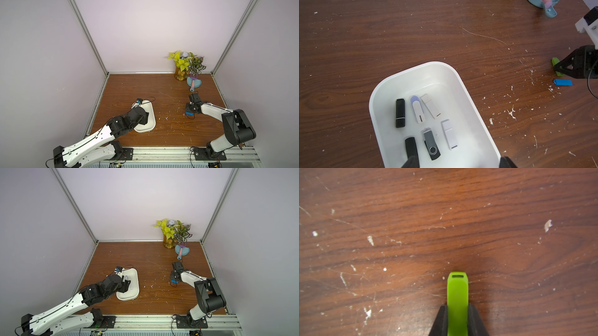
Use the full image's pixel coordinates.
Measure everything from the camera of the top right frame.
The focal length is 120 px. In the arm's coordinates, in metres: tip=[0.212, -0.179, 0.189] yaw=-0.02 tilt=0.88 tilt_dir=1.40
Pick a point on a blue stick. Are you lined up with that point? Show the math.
Blue stick: pixel (562, 82)
Going straight down, the gripper lands at: (445, 147)
Gap right in the image: about 0.337 m
Gap up in the image: about 0.161 m
Image right, in the arm's axes = (cos(yaw), sin(yaw)) = (cos(-0.02), sin(-0.02)) = (1.000, -0.020)
Image up, in the arm's axes = (-sin(yaw), cos(yaw)) = (0.020, 1.000)
Move = gap right * image right + gap up * image up = 0.337 * (1.000, -0.020) + 0.161 * (0.020, 1.000) = (0.340, 0.154) m
New position = tip + move = (0.212, -0.179) + (0.340, 0.154) = (0.552, -0.025) m
Length of the move = sqrt(0.340^2 + 0.154^2) = 0.373 m
Lined up (within 0.02 m)? 0.373 >= 0.02, so no
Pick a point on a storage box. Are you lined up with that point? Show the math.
Storage box: pixel (375, 92)
Going straight down, the gripper lands at: (445, 147)
Gap right in the image: about -0.126 m
Gap up in the image: about 0.084 m
Image right, in the arm's axes = (cos(yaw), sin(yaw)) = (cos(-0.02), sin(-0.02)) = (1.000, -0.020)
Image up, in the arm's axes = (-sin(yaw), cos(yaw)) = (0.020, 1.000)
Move = gap right * image right + gap up * image up = -0.126 * (1.000, -0.020) + 0.084 * (0.020, 1.000) = (-0.124, 0.087) m
New position = tip + move = (0.212, -0.179) + (-0.124, 0.087) = (0.088, -0.092) m
Length of the move = sqrt((-0.124)^2 + 0.087^2) = 0.151 m
Lined up (within 0.02 m)? 0.151 >= 0.02, so no
